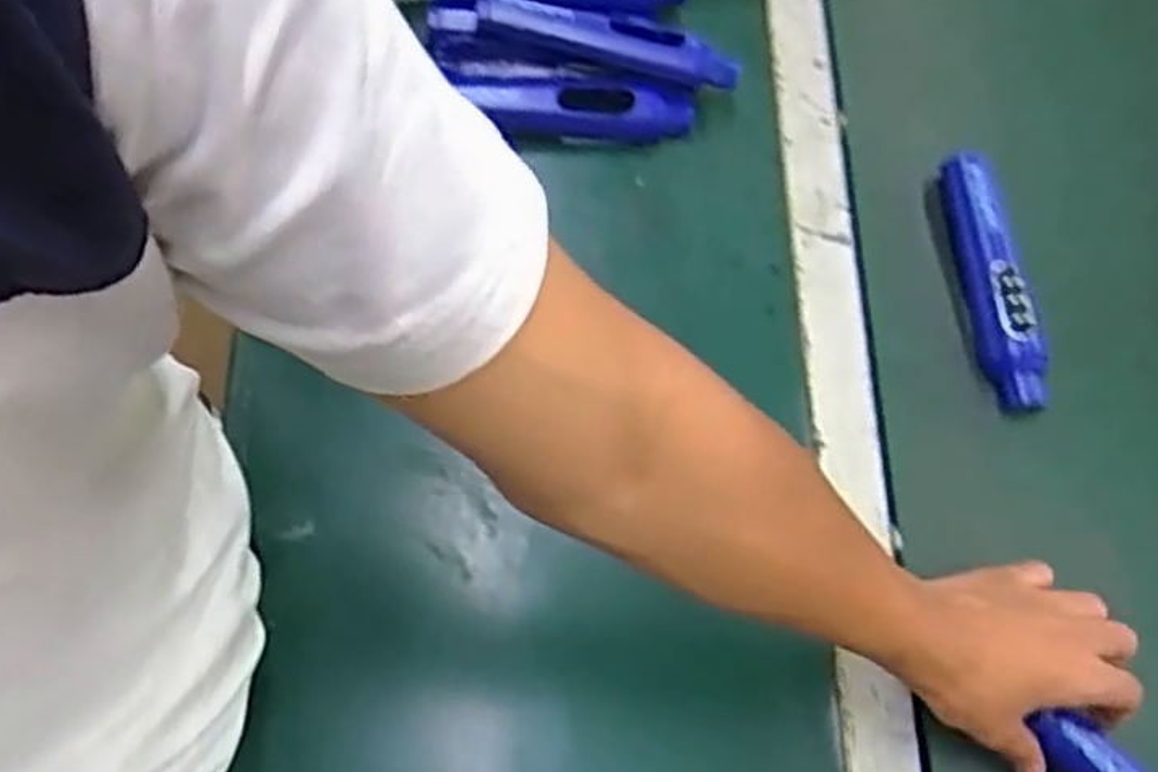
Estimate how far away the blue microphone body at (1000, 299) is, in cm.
63.6
